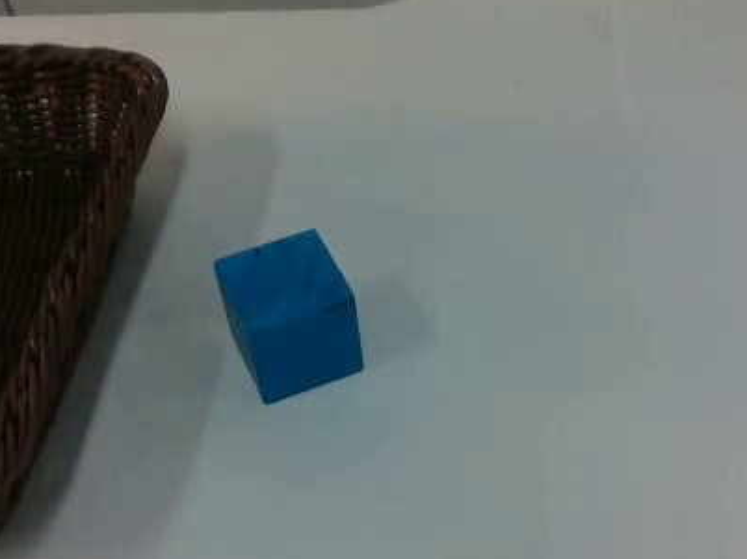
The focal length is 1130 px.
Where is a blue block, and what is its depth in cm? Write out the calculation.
Pixel: (287, 296)
Opposite edges: (267, 243), (318, 385)
Apparent size = √((318 − 267)² + (385 − 243)²) = 151 px
True size ≈ 6.7 cm
Distance from the camera = focal length × true size / apparent size = 1130 × 6.7 / 151 = 50.1 cm
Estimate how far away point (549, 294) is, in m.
0.545
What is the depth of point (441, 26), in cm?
70.2
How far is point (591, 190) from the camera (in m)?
0.593
